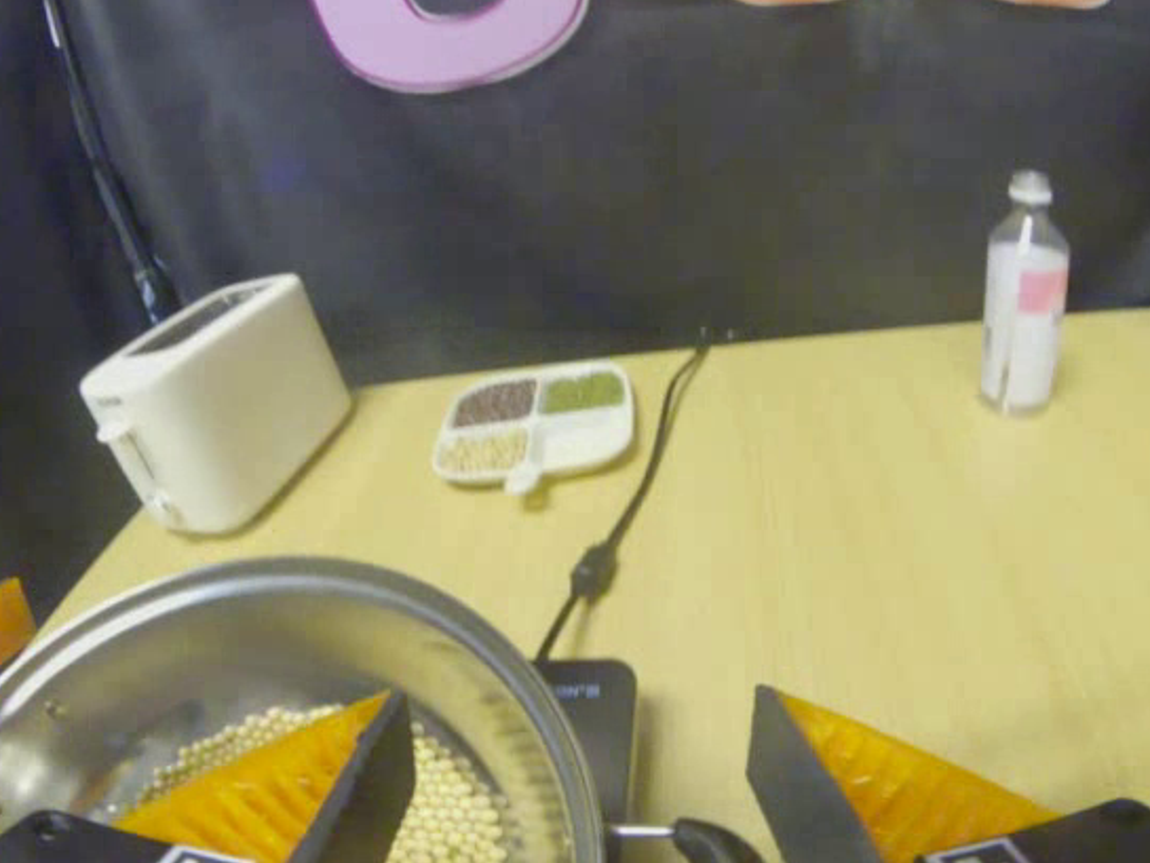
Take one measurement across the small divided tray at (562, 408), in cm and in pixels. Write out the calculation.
Physical size ≈ 15.8 cm
Edges: (438, 440), (633, 407)
Size in the image = √((633 − 438)² + (440 − 407)²) = 198 px
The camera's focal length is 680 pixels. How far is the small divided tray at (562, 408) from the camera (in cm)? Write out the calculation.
Depth = focal length × physical size / size in the image = 680 × 15.8 / 198 = 54.3 cm
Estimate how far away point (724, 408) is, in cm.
54.3
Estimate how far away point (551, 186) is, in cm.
58.2
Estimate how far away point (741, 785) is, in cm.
25.8
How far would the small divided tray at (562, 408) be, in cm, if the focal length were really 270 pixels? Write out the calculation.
Depth = focal length × physical size / size in the image = 270 × 15.8 / 198 = 21.5 cm
